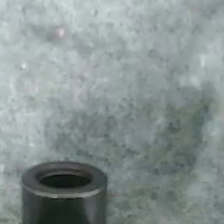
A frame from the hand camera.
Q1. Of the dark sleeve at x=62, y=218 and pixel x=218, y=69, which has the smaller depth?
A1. The dark sleeve at x=62, y=218, it seems.

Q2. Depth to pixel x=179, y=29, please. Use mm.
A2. Roughly 129 millimeters from the viewpoint.

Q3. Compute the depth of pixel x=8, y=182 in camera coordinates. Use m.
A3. Pixel x=8, y=182 sits about 0.129 meters away.

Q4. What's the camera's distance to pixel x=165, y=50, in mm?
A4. About 129 millimeters from the camera.

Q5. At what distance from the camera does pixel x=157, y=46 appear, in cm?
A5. Pixel x=157, y=46 sits about 12.8 centimeters away.

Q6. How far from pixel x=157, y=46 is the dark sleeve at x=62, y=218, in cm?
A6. Straight line: 5.1 centimeters.

